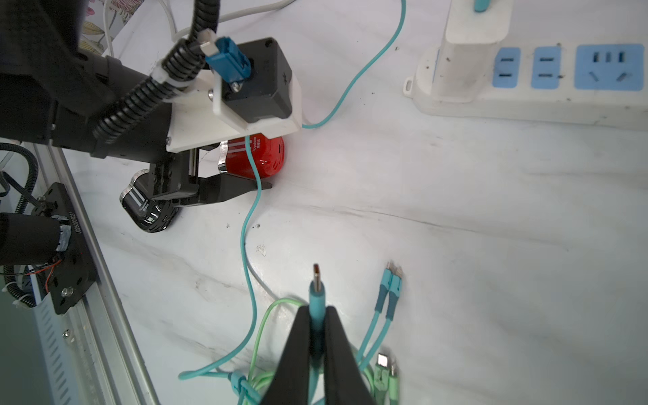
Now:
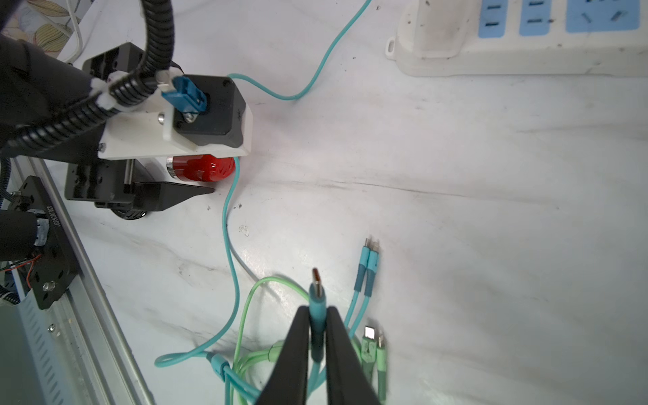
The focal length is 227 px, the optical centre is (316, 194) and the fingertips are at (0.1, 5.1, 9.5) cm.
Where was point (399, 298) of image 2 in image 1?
[412, 328]
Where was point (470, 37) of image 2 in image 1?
[486, 86]
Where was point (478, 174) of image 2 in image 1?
[490, 212]
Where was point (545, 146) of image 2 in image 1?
[554, 189]
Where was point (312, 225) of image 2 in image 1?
[328, 250]
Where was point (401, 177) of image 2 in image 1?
[416, 209]
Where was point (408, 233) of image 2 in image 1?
[422, 264]
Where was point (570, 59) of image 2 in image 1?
[578, 112]
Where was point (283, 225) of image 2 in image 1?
[300, 247]
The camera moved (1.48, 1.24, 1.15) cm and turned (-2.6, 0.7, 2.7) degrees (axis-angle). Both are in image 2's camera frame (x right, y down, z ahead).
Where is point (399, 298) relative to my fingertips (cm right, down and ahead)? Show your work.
In image 1: (412, 328)
Lens distortion: small
Corrected for the turn = (412, 328) rotated by (2.6, -0.7, -2.7) degrees = (412, 309)
Shift in x = 412 - 399 = 13 px
Pixels from centre = 412 - 316 = 96 px
Depth = (focal length * move right - pixels from centre * move ahead) / shift = (227 * 1.48 - 96 * 1.15) / 13 = (335.96 - 110.4) / 13 = 225.56 / 13 = 17.4 cm
Right of the camera ≈ 6.4 cm
Down from the camera ≈ 7.5 cm
From the fingertips = (right, down, depth) - fingertips = (6.4, 7.5, 17.4) - (0.1, 5.1, 9.5) = (6.3, 2.4, 7.9) cm
Between the fingers? no
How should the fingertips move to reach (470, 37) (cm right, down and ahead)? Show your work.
In image 1: (486, 86)
Lens distortion: small, but non-square pixels can throw off triangulation
Depth by eye ≈ 16.1 cm
Right of the camera ≈ 11.0 cm
Down from the camera ≈ -10.4 cm
From the fingertips = (right, down, depth) - fingertips = (11.0, -10.4, 16.1) - (0.1, 5.1, 9.5) = (10.9, -15.5, 6.6) cm
Between the fingers? no
